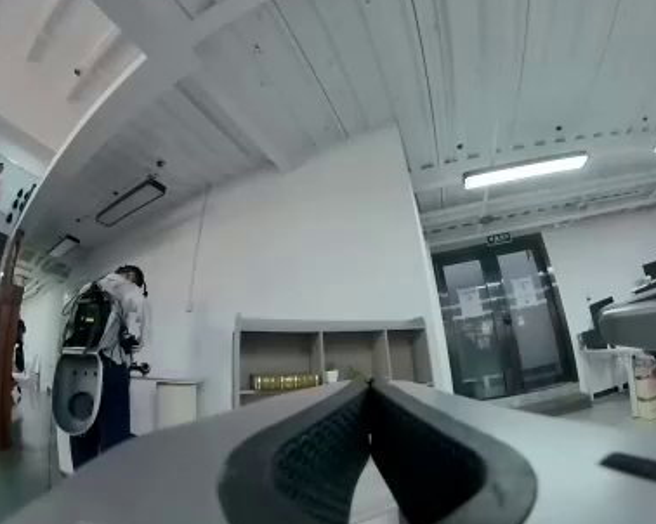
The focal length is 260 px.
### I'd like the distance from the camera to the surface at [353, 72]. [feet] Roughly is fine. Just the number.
5

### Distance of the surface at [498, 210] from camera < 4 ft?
no

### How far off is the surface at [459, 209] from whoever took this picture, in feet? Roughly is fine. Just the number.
9

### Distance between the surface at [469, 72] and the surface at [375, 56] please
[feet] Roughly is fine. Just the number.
2

